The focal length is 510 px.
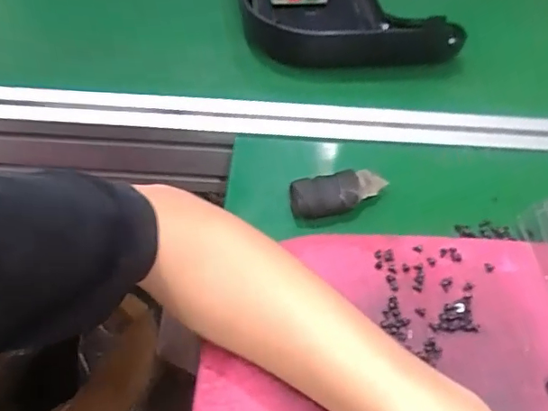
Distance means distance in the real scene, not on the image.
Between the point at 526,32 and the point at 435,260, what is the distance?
3.077 feet

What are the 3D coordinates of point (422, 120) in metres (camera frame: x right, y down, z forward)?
(0.131, -0.075, 0.448)

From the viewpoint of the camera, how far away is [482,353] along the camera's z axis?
30.3cm

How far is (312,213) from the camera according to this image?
369 mm

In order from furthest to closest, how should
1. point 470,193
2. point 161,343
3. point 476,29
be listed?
point 476,29 > point 161,343 > point 470,193

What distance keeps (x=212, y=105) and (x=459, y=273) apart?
24.8cm

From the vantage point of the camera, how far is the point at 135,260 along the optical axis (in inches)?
11.02

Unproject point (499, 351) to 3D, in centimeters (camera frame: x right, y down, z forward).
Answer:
(13.5, 8.7, 30.4)

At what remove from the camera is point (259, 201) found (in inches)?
15.45

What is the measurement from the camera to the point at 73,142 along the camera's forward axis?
459 mm

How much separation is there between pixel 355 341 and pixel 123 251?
13.2 cm

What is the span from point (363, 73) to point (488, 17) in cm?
68.9

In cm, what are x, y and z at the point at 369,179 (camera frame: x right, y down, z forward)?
(7.4, -2.0, 39.0)

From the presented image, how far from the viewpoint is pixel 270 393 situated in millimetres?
285

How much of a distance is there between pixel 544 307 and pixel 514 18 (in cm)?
90.7

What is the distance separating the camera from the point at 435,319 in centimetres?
31.6

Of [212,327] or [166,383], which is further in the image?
[166,383]

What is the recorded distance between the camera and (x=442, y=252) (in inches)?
13.56

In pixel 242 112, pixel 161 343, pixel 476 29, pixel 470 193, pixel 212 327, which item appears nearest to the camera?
pixel 212 327

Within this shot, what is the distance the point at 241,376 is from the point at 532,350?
0.174m

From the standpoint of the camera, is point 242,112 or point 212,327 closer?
point 212,327

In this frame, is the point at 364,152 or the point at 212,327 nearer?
the point at 212,327

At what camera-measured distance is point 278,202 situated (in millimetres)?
389
